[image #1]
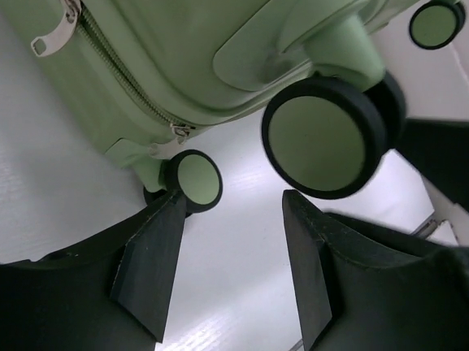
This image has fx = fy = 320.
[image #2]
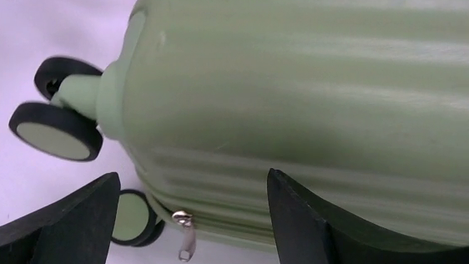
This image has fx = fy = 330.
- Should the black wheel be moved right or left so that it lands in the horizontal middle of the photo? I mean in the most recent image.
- right
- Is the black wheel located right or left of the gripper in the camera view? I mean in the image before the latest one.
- right
